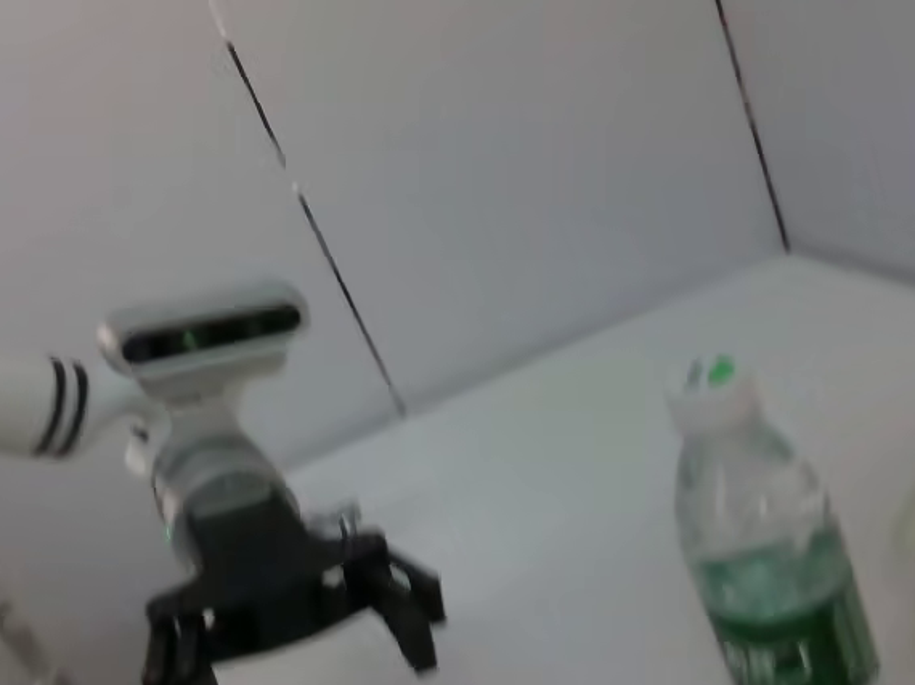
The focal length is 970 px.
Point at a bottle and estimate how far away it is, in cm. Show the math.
Pixel: (758, 528)
Opposite edges: (690, 572), (835, 521)
Apparent span = sqrt((835 - 690)**2 + (572 - 521)**2) = 154 px
Physical span ~ 5.7 cm
Distance = focal length * physical span / apparent span = 970 * 5.7 / 154 = 35.9 cm
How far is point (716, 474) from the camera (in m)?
0.37
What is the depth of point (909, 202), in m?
0.73
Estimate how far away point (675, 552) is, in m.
0.57
